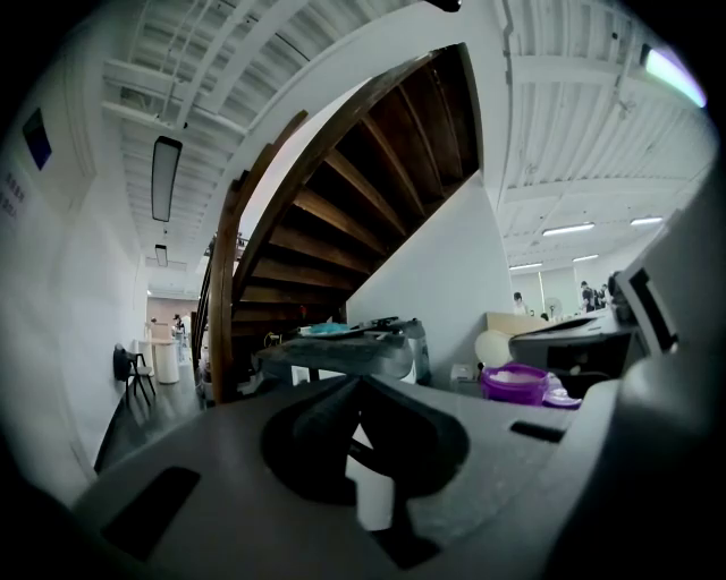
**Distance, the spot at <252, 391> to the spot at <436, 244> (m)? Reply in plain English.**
Going straight from the spot at <252, 391> to the spot at <436, 244> covers 2.232 metres.

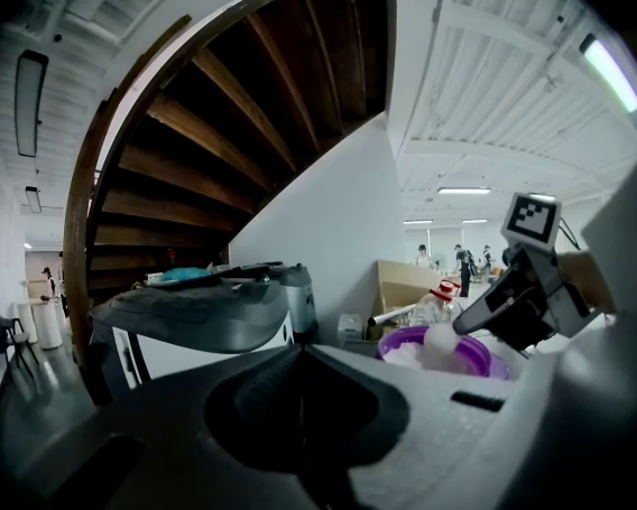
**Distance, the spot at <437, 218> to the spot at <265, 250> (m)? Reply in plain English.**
Going straight from the spot at <437, 218> to the spot at <265, 250> covers 5.234 metres.

